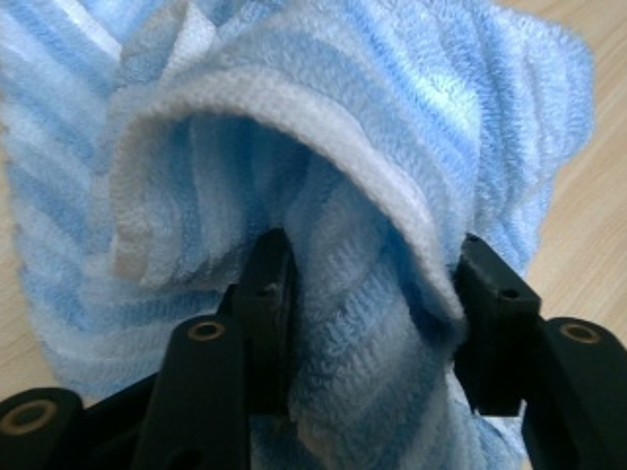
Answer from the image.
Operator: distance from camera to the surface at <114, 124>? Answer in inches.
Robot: Its depth is about 4.2 in.
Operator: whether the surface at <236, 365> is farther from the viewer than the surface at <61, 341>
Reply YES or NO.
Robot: NO.
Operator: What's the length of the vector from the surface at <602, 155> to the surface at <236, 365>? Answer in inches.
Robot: Roughly 8.2 in in a straight line.
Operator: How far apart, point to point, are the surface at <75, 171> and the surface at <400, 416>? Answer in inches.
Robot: 3.8 in
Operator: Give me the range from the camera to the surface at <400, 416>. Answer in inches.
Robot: The camera is 3.1 in from the surface at <400, 416>.
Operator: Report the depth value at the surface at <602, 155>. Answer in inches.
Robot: The surface at <602, 155> sits about 7.7 in away.
